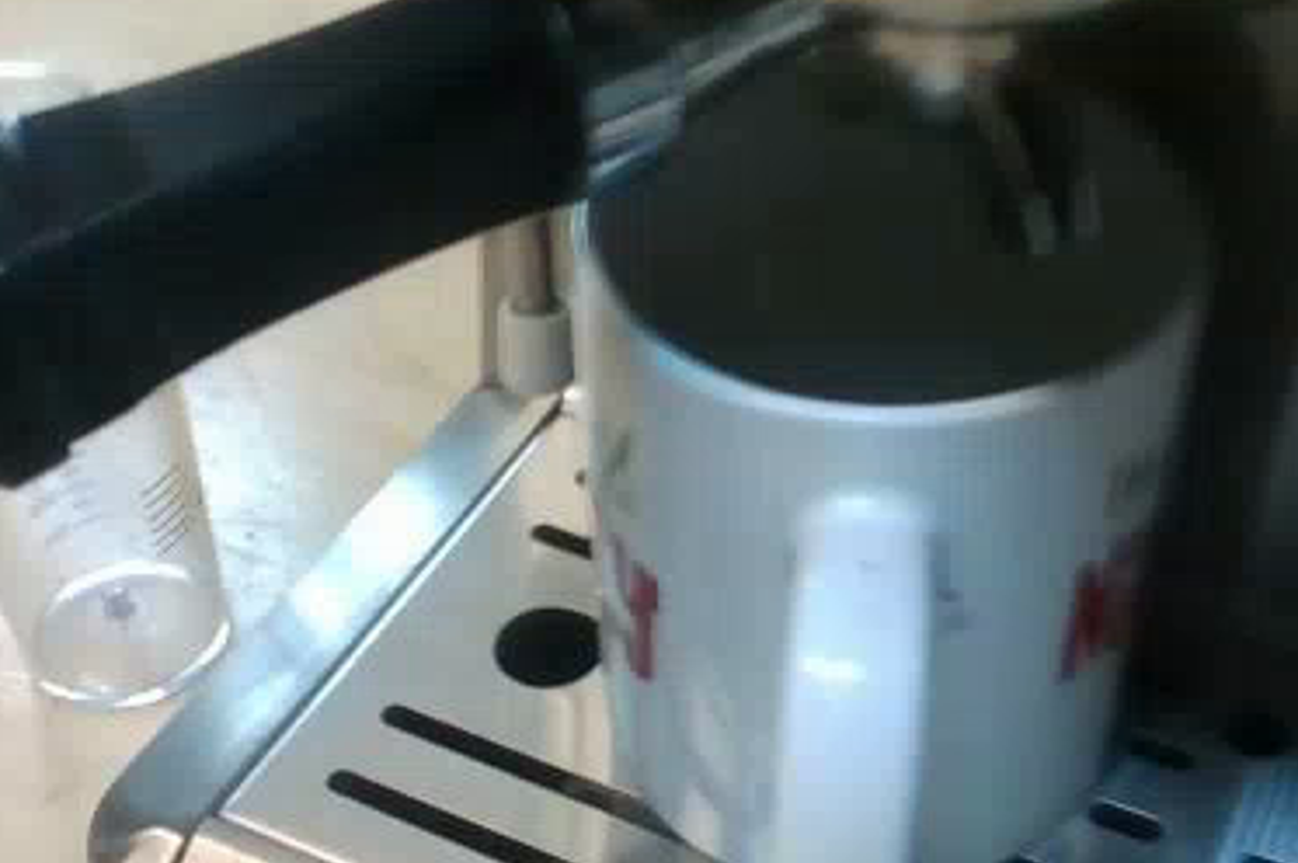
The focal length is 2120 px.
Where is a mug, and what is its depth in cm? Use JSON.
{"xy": [878, 426], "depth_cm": 24.7}
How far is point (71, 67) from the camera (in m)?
0.583
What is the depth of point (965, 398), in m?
0.248
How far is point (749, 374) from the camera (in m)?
0.251
